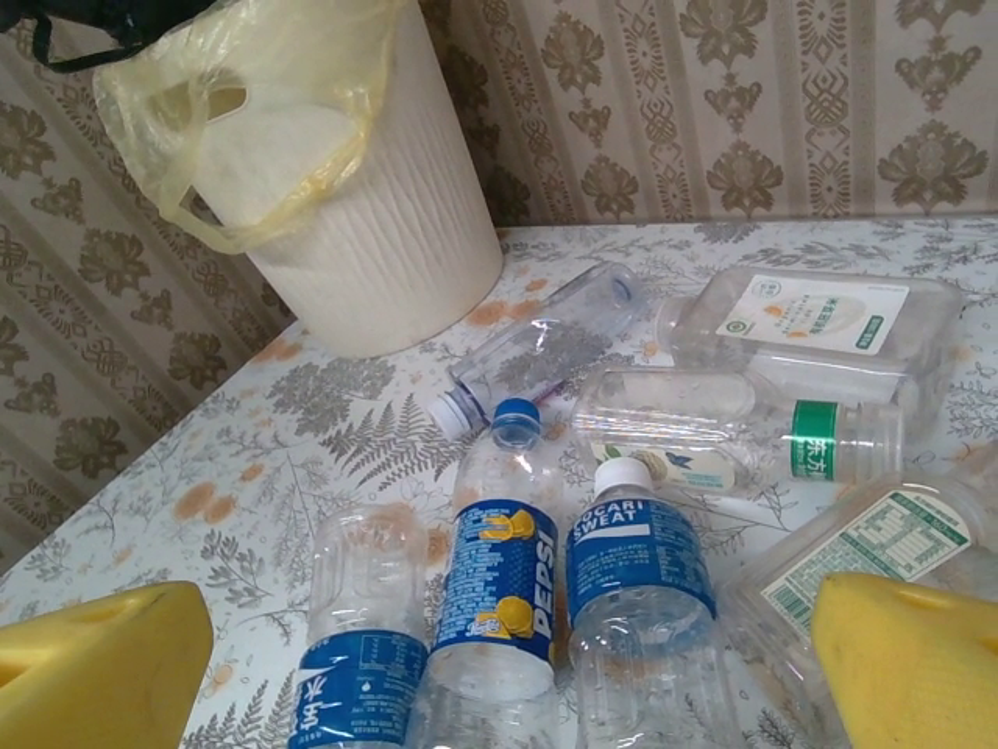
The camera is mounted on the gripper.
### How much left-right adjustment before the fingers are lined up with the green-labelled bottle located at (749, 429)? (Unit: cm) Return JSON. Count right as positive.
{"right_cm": 12.3}

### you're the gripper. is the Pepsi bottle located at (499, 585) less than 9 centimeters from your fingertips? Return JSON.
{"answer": false}

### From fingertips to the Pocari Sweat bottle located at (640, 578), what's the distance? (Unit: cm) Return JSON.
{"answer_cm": 17.0}

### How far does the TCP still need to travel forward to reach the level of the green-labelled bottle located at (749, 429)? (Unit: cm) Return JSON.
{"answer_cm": 19.2}

